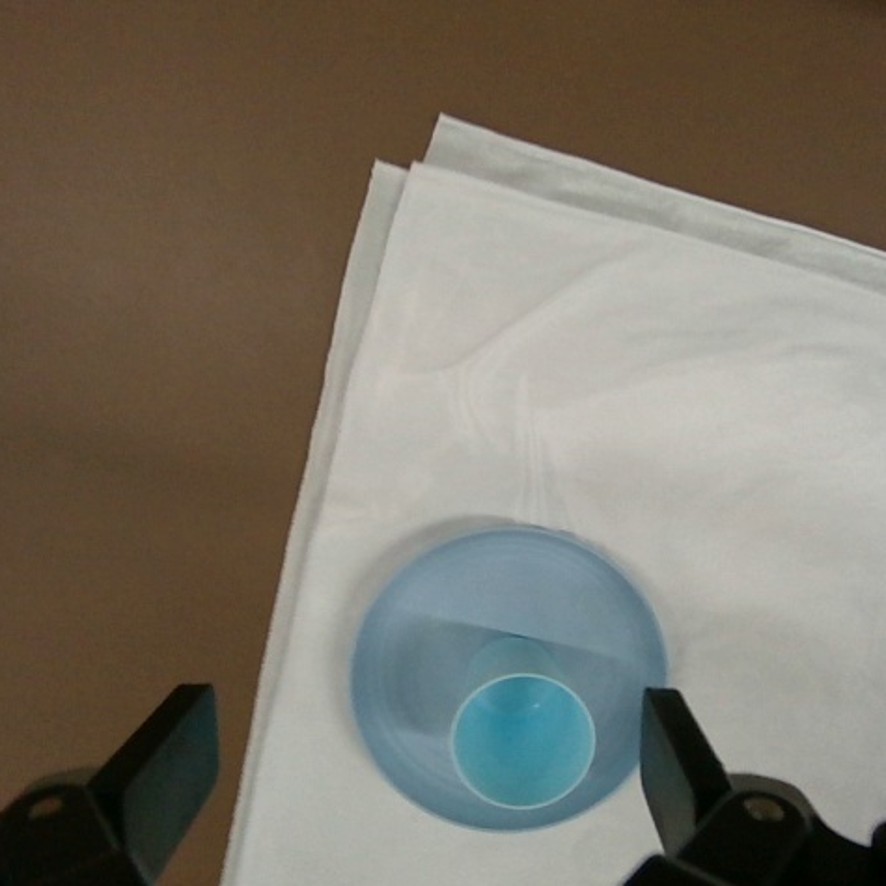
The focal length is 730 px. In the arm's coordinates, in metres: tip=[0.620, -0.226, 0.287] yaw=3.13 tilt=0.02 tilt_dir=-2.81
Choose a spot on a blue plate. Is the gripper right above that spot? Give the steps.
Blue plate: pixel (429, 635)
Spot straight below the gripper: (449, 516)
Gap right in the picture ≈ -0.014 m
Gap up in the picture ≈ -0.075 m
Picture right, in the arm's axes = (cos(yaw), sin(yaw)) = (cos(3.13), sin(3.13)) = (-1.000, 0.012)
Picture up, in the arm's axes = (-sin(yaw), cos(yaw)) = (-0.012, -1.000)
Move = gap right × picture right + gap up × picture up = -0.014 × (-1.000, 0.012) + (-0.075) × (-0.012, -1.000) = (0.015, 0.075) m
Target = tip + move = (0.620, -0.226) + (0.015, 0.075) = (0.635, -0.151) m
Length of the move = √(0.015² + 0.075²) = 0.076 m
Lined up (within 0.02 m)? 0.076 ≥ 0.02, so no
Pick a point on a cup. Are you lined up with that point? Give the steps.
Cup: pixel (521, 745)
Spot straight below the gripper: (449, 516)
Gap right in the picture ≈ 0.041 m
Gap up in the picture ≈ -0.133 m
Picture right, in the arm's axes = (cos(yaw), sin(yaw)) = (cos(3.13), sin(3.13)) = (-1.000, 0.012)
Picture up, in the arm's axes = (-sin(yaw), cos(yaw)) = (-0.012, -1.000)
Move = gap right × picture right + gap up × picture up = 0.041 × (-1.000, 0.012) + (-0.133) × (-0.012, -1.000) = (-0.039, 0.133) m
Target = tip + move = (0.620, -0.226) + (-0.039, 0.133) = (0.581, -0.093) m
Length of the move = √((-0.039)² + 0.133²) = 0.139 m
Lined up (within 0.02 m)? 0.139 ≥ 0.02, so no
